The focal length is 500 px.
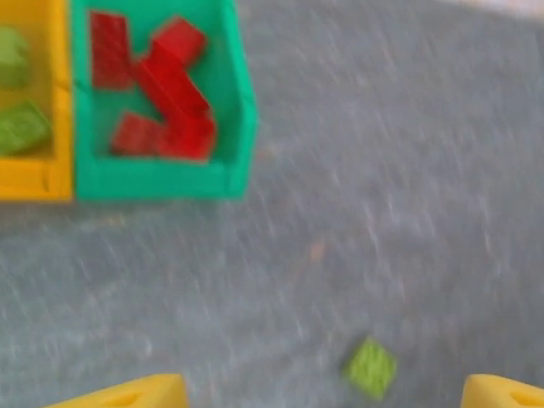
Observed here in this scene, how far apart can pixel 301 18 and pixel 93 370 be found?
1.314 ft

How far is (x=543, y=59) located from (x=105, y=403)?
29.75 inches

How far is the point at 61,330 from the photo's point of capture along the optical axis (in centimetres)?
34.1

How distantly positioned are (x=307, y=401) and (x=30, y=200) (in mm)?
251

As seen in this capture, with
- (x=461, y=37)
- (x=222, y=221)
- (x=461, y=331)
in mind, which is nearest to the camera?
(x=222, y=221)

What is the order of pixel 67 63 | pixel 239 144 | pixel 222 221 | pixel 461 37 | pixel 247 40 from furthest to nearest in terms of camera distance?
1. pixel 461 37
2. pixel 247 40
3. pixel 222 221
4. pixel 239 144
5. pixel 67 63

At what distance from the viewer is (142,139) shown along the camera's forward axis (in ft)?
1.268

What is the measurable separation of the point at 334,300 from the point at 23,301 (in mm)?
229

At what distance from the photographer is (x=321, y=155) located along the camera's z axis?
471 millimetres

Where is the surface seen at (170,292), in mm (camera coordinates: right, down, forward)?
(-74, 66, 374)

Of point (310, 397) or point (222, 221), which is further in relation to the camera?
point (222, 221)

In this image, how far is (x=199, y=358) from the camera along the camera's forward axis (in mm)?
361

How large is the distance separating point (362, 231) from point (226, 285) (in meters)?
0.139

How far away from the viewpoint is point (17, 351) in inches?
12.94

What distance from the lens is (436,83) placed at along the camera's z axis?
56.9 cm

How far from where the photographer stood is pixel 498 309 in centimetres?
46.5

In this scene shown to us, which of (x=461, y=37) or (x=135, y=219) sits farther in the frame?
(x=461, y=37)

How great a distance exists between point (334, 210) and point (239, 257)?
102 millimetres

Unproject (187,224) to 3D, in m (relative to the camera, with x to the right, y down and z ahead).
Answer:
(-0.066, 0.017, 0.400)

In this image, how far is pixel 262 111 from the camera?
18.47 inches

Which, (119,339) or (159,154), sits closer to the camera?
(119,339)

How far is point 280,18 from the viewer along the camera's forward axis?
0.527 meters

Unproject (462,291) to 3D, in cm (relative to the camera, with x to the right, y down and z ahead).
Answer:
(18.4, 8.4, 46.0)
